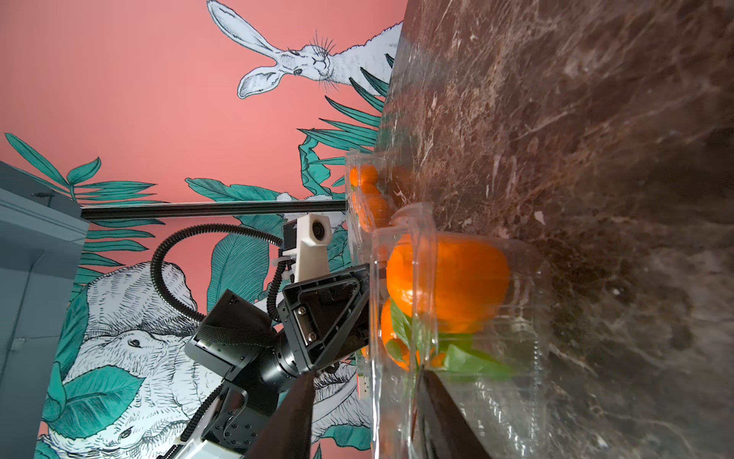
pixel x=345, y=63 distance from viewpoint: 18.0 inches
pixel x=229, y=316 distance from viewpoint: 9.8 inches
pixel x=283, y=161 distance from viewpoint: 28.2 inches
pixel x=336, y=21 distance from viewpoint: 15.4 inches
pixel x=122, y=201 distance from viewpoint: 34.0 inches
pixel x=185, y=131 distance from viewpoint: 23.2 inches
